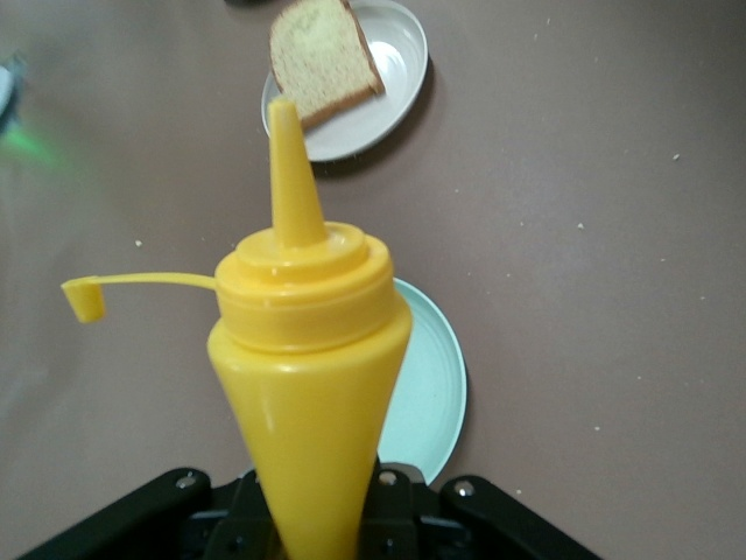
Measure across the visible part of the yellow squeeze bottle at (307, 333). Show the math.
True size ≈ 3.9 cm
Edge pixels: (221, 382), (393, 285)
Size in the image = √((393 − 221)² + (382 − 285)²) = 197 px
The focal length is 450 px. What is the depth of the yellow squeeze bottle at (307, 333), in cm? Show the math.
Depth = focal length × true size ÷ size in the image = 450 × 3.9 ÷ 197 = 8.9 cm
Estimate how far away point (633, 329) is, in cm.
32.5
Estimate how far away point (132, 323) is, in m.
0.533
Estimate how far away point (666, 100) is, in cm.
36.4
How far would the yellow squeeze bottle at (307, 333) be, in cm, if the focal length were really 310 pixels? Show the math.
Depth = focal length × true size ÷ size in the image = 310 × 3.9 ÷ 197 = 6.1 cm
